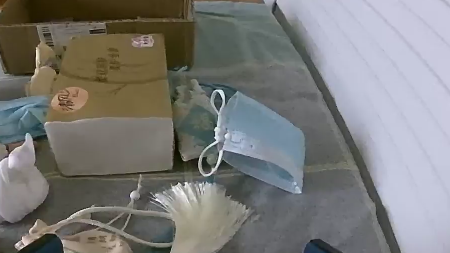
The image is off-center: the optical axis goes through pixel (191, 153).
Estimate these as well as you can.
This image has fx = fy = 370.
With the camera at the origin and axes x right, y down, z forward, what are the coordinates of the white tassel in centimeters? 1.3, 4.5, 26.3
What is the 3D position of the face mask relative to the camera, given as x, y, z in centimeters with axes x right, y down, z forward? 5.7, -0.5, 26.8
